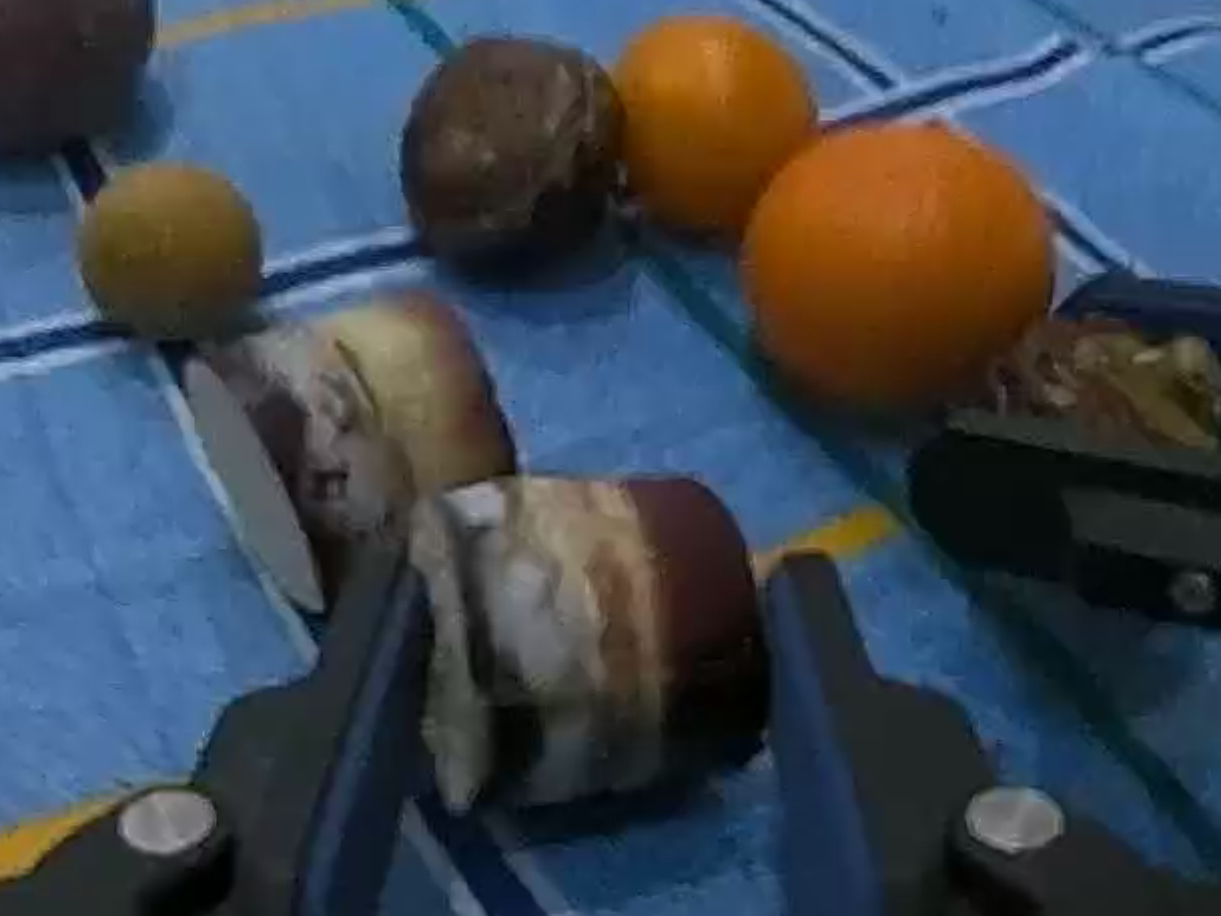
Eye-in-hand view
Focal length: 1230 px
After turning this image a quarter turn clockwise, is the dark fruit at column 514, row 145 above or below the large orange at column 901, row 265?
Above.
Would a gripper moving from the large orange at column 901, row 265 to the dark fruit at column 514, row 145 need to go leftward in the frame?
Yes.
